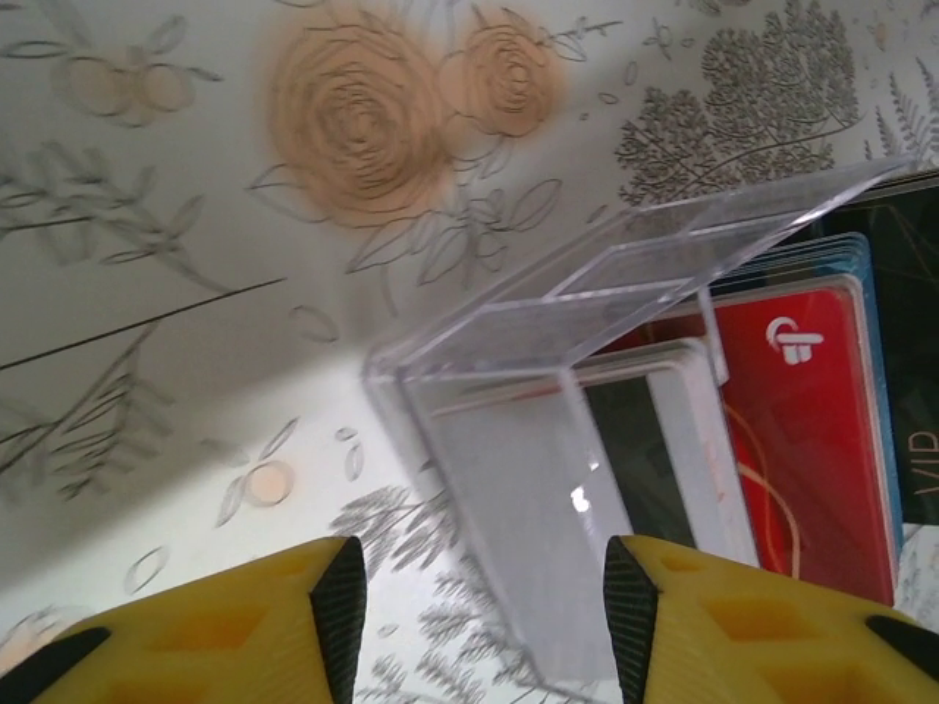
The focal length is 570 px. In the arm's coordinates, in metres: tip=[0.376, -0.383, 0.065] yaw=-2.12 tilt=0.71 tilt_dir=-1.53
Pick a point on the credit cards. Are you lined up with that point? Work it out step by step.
Credit cards: at (800, 426)
Spot straight below the gripper: (371, 493)
Error right in the image ≈ 0.067 m
Error up in the image ≈ 0.017 m
Image right, in the arm's axes = (cos(yaw), sin(yaw)) = (cos(-2.12), sin(-2.12)) = (-0.522, -0.853)
Image up, in the arm's axes = (-sin(yaw), cos(yaw)) = (0.853, -0.522)
Move = error right × image right + error up × image up = 0.067 × (-0.522, -0.853) + 0.017 × (0.853, -0.522) = (-0.020, -0.066) m
Goal = tip + move = (0.376, -0.383) + (-0.020, -0.066) = (0.356, -0.449) m
Length of the move = √((-0.020)² + (-0.066)²) = 0.069 m
Lined up (within 0.02 m)? 0.069 ≥ 0.02, so no
